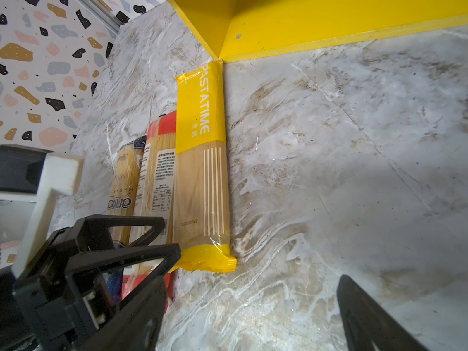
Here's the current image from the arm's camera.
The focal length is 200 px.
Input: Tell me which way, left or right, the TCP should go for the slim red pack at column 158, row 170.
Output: left
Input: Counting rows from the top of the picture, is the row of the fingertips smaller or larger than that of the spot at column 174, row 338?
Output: smaller
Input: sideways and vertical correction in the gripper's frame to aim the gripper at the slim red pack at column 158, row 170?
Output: 14.4 centimeters left / 4.7 centimeters down
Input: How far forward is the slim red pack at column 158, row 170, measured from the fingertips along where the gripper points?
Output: 21.9 centimeters
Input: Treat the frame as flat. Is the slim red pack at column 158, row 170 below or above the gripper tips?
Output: above
